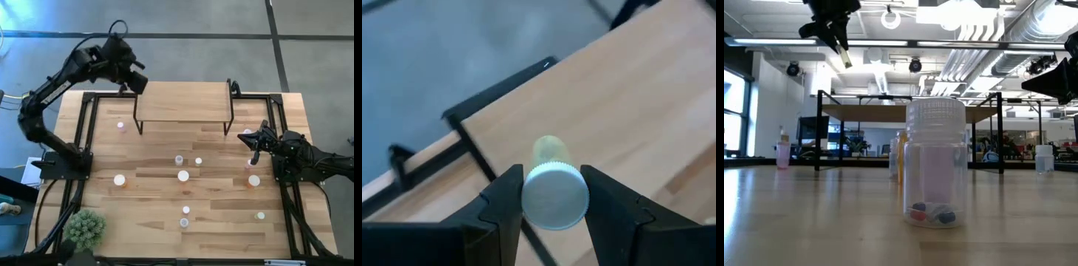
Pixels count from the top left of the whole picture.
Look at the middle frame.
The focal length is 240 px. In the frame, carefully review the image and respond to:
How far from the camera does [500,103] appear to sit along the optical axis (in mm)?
284

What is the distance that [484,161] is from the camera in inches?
10.45

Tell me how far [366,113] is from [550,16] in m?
1.21

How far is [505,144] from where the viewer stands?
27.1 centimetres

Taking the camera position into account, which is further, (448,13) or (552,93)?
(448,13)

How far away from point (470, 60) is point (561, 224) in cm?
142.9

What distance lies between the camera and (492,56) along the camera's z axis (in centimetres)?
140.1

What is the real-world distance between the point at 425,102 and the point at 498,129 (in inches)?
46.50

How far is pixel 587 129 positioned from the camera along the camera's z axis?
11.23 inches

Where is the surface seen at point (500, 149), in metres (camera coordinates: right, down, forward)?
(-0.044, 0.019, 0.269)

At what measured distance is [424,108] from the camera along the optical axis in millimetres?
1285

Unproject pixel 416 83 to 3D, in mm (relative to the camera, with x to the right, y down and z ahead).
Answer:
(-686, -274, 1314)

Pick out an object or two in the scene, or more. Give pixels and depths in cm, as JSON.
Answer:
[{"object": "white cap", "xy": [553, 193], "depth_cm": 9.0}]

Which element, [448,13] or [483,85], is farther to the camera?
[448,13]

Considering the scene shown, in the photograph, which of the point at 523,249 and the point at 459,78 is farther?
the point at 459,78

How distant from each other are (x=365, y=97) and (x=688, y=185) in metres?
1.50

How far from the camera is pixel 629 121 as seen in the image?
0.29 meters

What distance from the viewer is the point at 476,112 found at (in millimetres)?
278
